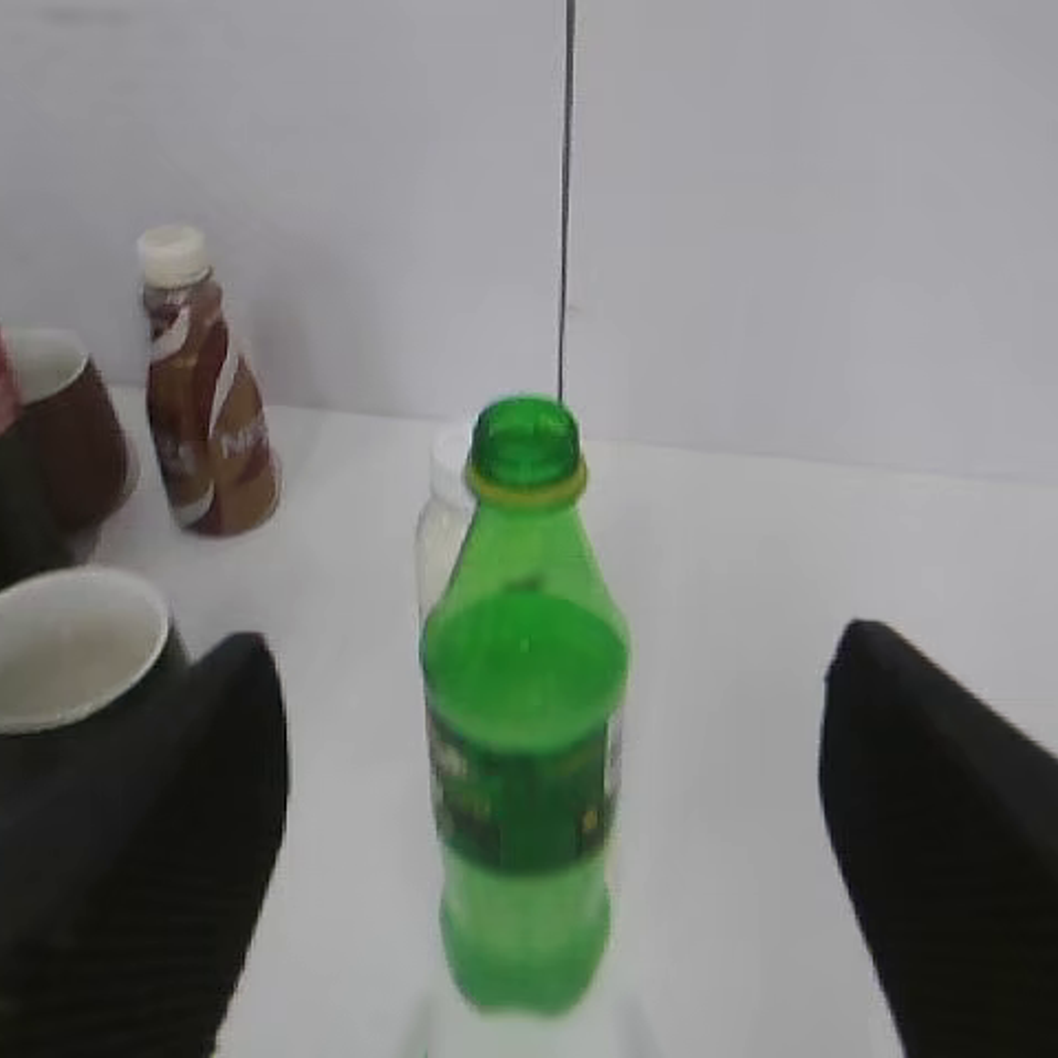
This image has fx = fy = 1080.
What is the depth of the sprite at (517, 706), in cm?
29.6
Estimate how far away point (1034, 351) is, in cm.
56.7
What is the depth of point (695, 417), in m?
0.624
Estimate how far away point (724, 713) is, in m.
0.478
